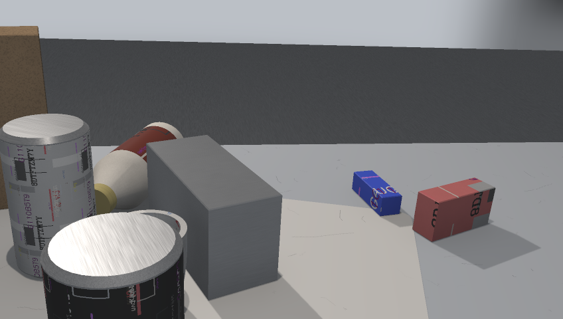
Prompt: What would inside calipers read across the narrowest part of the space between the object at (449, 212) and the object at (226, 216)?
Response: 16.7 cm.

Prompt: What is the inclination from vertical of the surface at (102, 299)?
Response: 0°.

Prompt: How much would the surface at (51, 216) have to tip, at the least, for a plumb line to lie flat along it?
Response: 0°.

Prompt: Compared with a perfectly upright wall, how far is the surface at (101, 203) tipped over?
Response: 0°.

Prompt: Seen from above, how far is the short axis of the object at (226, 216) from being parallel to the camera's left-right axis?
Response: 32°.

